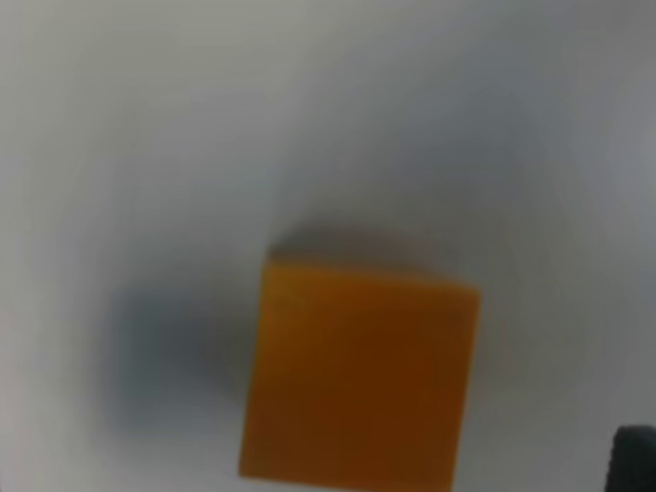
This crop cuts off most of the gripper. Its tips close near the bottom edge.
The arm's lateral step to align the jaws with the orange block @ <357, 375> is 1.3 centimeters right.
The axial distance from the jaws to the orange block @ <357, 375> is 2.2 centimeters.
